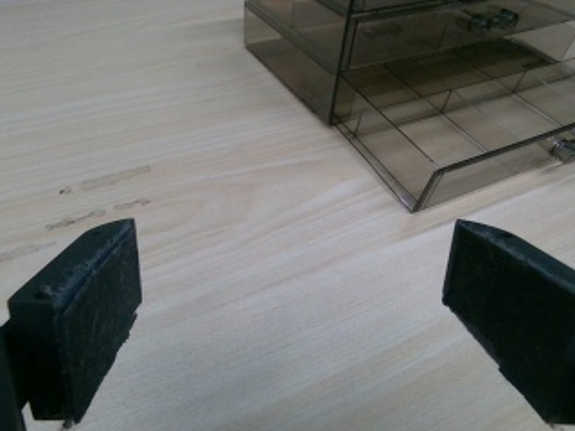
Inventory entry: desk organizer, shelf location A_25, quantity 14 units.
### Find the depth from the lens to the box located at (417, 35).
24.5 centimetres

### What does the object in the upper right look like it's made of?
It looks like it's made of smoky, see-through plastic.

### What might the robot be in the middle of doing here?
It seems to be working with a small drawer unit, perhaps opening or closing a drawer or about to put something in it.

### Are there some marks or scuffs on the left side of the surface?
Yes, a few dark scuffs.

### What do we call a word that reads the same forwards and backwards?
A word that reads the same in both directions is called a palindrome.

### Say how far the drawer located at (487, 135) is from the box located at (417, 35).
8.2 centimetres

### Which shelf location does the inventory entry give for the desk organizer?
A_25

